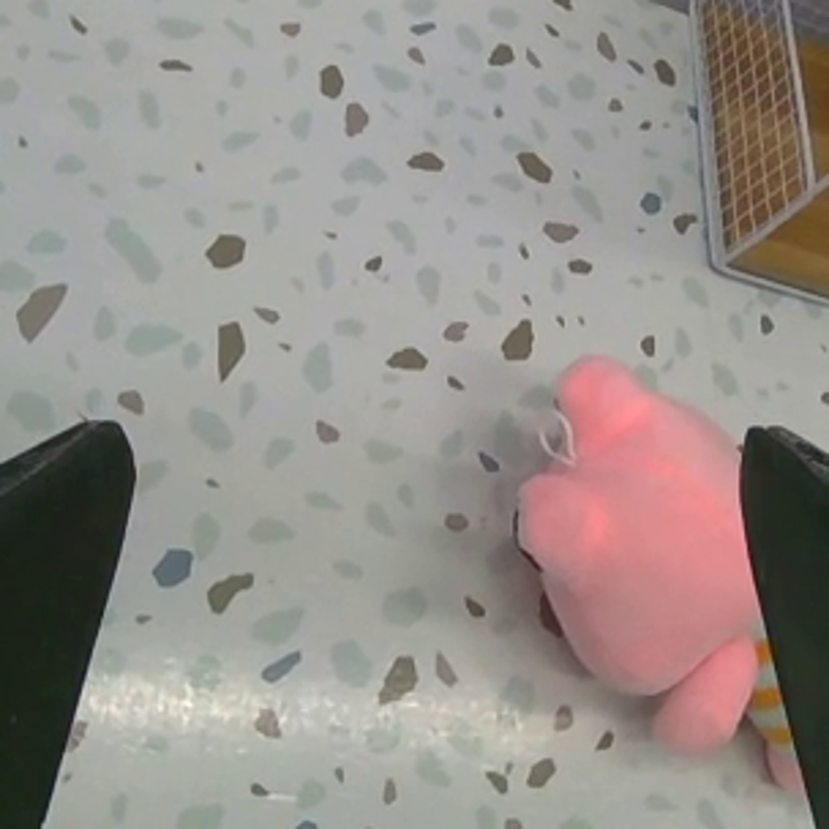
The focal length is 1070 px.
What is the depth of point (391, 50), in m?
0.546
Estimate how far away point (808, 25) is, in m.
0.691
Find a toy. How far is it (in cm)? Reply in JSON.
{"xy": [628, 527], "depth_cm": 38.8}
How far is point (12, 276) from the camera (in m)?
0.409
